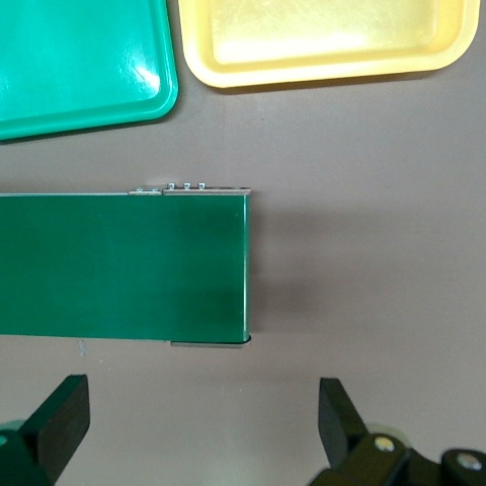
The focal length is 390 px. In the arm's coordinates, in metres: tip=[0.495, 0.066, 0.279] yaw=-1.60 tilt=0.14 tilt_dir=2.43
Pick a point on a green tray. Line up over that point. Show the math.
Green tray: pixel (22, 68)
Where the gripper would land: (240, 255)
Gap right in the image ≈ -0.234 m
Gap up in the image ≈ 0.185 m
Image right, in the arm's axes = (cos(yaw), sin(yaw)) = (cos(-1.60), sin(-1.60)) = (-0.029, -1.000)
Image up, in the arm's axes = (-sin(yaw), cos(yaw)) = (1.000, -0.029)
Move = gap right × image right + gap up × image up = -0.234 × (-0.029, -1.000) + 0.185 × (1.000, -0.029) = (0.192, 0.229) m
Target = tip + move = (0.495, 0.066) + (0.192, 0.229) = (0.687, 0.295) m
Distance to move = √(0.192² + 0.229²) = 0.299 m
Lined up before the move (within 0.02 m)? 0.299 ≥ 0.02, so no
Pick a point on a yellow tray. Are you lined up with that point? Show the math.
Yellow tray: pixel (241, 43)
Where the gripper would land: (240, 255)
Gap right in the image ≈ -0.002 m
Gap up in the image ≈ 0.202 m
Image right, in the arm's axes = (cos(yaw), sin(yaw)) = (cos(-1.60), sin(-1.60)) = (-0.029, -1.000)
Image up, in the arm's axes = (-sin(yaw), cos(yaw)) = (1.000, -0.029)
Move = gap right × image right + gap up × image up = -0.002 × (-0.029, -1.000) + 0.202 × (1.000, -0.029) = (0.202, -0.004) m
Target = tip + move = (0.495, 0.066) + (0.202, -0.004) = (0.697, 0.062) m
Distance to move = √(0.202² + (-0.004)²) = 0.202 m
Lined up (within 0.02 m)? 0.202 ≥ 0.02, so no
